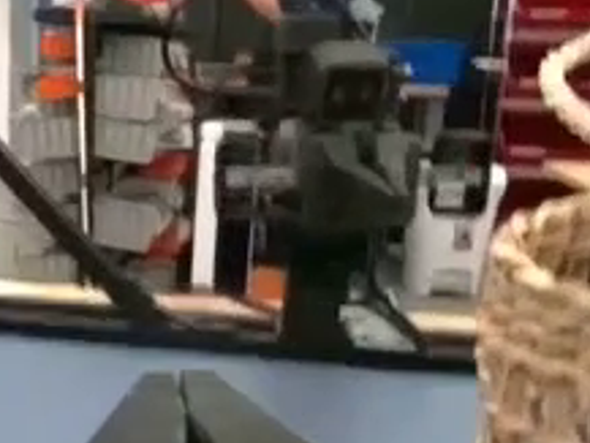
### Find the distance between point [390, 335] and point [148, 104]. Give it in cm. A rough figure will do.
I get 219 cm.

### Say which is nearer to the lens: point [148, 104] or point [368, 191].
Point [368, 191] is closest.

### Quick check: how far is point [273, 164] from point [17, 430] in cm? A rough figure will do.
About 25 cm, straight-line.

